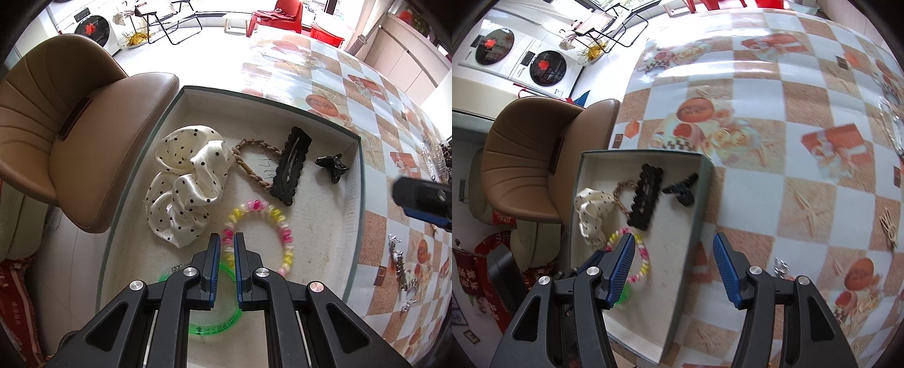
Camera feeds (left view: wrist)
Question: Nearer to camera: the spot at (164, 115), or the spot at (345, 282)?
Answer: That would be the spot at (345, 282).

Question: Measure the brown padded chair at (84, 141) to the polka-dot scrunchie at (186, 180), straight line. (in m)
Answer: Estimated: 0.439 m.

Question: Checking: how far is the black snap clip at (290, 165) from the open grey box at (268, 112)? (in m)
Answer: Estimated: 0.062 m.

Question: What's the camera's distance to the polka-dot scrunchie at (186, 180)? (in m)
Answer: Somewhere near 0.115 m.

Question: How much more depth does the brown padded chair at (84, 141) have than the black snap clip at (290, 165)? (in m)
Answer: The brown padded chair at (84, 141) sits 0.177 m further back.

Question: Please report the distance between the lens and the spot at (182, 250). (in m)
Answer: About 0.147 m from the camera.

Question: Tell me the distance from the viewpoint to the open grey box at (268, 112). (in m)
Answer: About 0.167 m.

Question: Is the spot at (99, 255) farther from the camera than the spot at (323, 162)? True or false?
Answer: True

